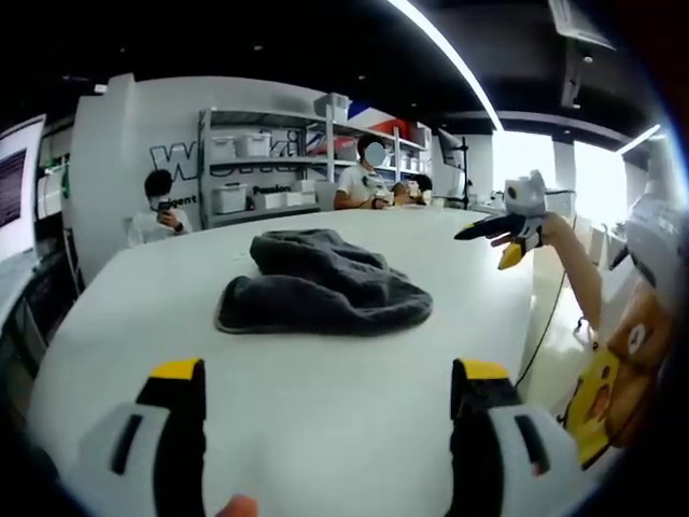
- sensor-to-spot at (403,359) distance: 8.0 inches.
- distance from camera to the spot at (368,153): 66.2 inches.
- the spot at (303,186) minus the spot at (237,247) depth: 79.3 inches.
- camera range to the spot at (186,307): 11.6 inches.
- camera depth of the spot at (261,395): 6.3 inches.
- distance camera to the spot at (420,385): 6.6 inches.
